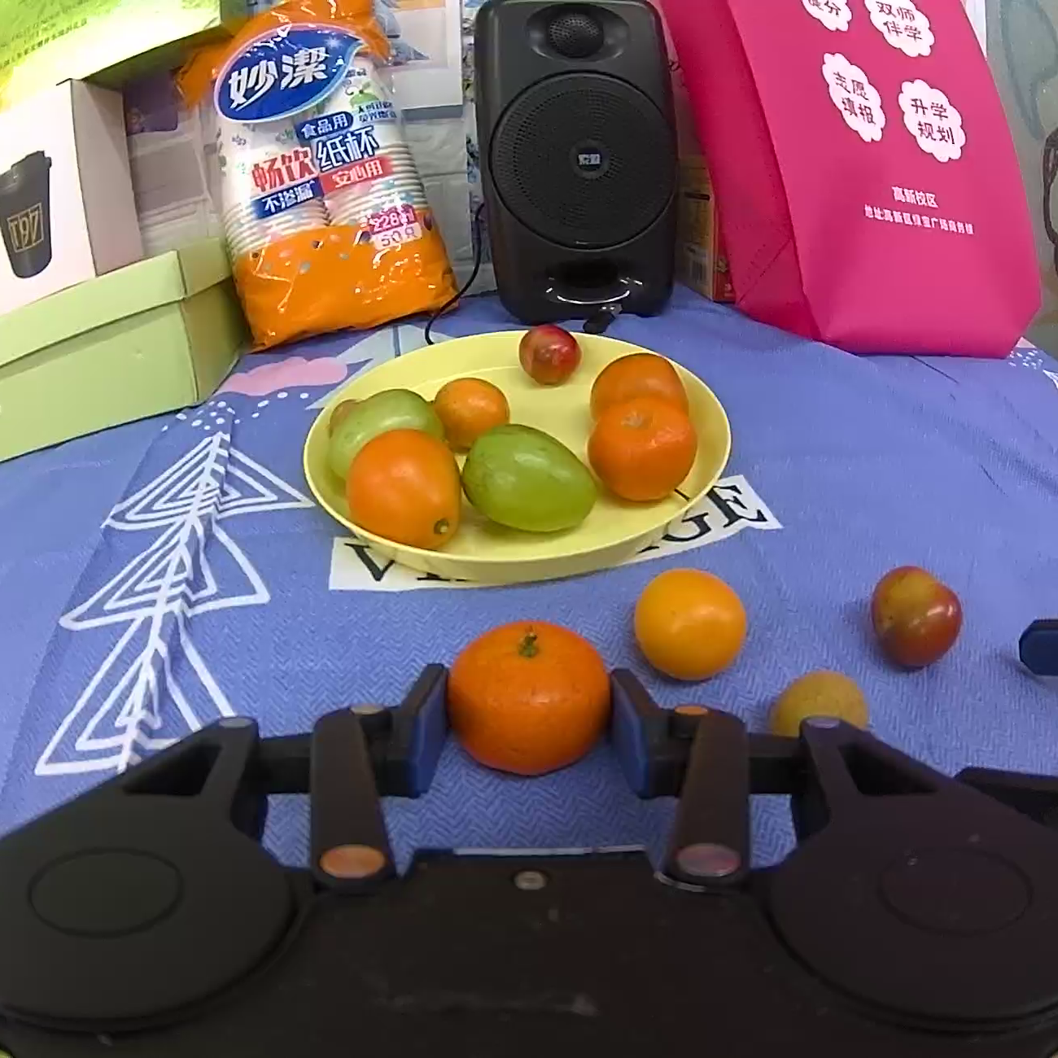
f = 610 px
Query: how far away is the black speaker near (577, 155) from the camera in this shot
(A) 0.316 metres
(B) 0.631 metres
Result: (A)
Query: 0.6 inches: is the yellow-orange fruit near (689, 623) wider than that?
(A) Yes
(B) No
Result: (A)
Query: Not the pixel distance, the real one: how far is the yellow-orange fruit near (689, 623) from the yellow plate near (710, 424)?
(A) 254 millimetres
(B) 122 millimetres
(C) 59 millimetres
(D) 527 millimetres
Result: (B)
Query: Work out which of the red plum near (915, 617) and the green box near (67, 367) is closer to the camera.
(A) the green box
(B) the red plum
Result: (B)
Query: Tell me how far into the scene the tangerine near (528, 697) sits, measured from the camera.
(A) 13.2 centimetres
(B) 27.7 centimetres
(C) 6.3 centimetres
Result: (A)
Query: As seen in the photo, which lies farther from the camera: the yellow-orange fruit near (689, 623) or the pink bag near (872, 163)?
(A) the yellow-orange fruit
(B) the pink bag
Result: (B)
